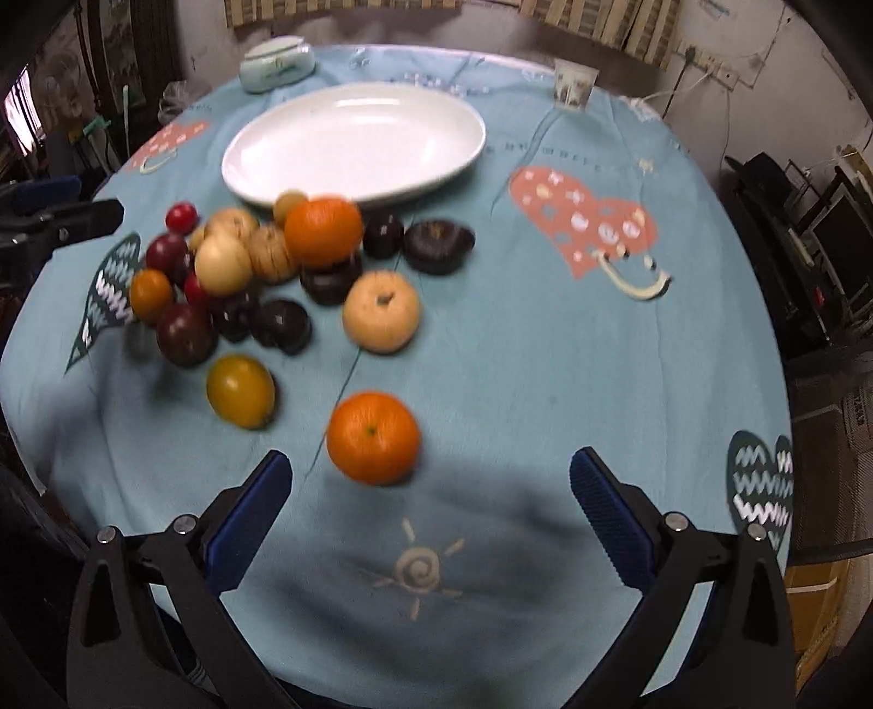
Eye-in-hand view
Question: Would the tangerine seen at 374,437 be narrow enough to fit between fingers spread 3 inches apart?
Answer: yes

Question: where is the white plate seen at 371,144 relative to the tangerine seen at 374,437 in camera left/right, up/down, forward/back terms? [inches]
Answer: left 1.4 inches, up 9.6 inches, forward 5.6 inches

